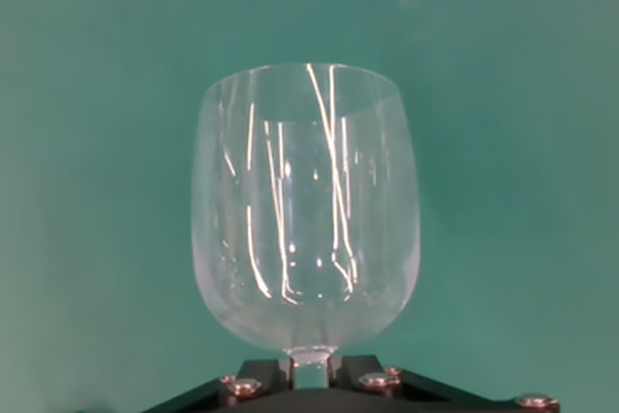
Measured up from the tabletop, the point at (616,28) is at 0.0cm.
